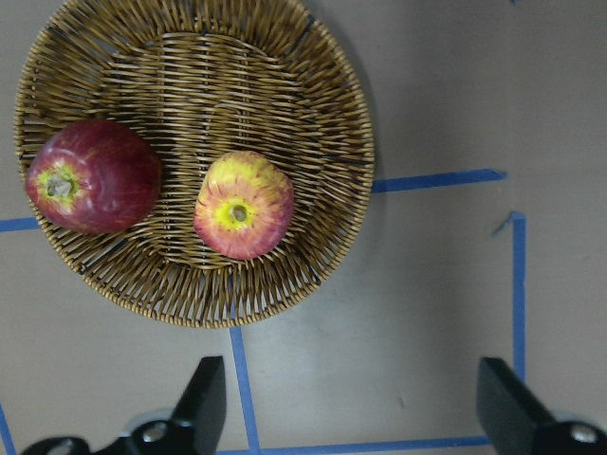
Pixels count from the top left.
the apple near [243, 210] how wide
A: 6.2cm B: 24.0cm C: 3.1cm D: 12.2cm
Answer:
A: 6.2cm
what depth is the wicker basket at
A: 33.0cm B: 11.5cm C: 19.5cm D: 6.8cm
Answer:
A: 33.0cm
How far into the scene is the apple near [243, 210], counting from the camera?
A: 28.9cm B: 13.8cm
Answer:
A: 28.9cm
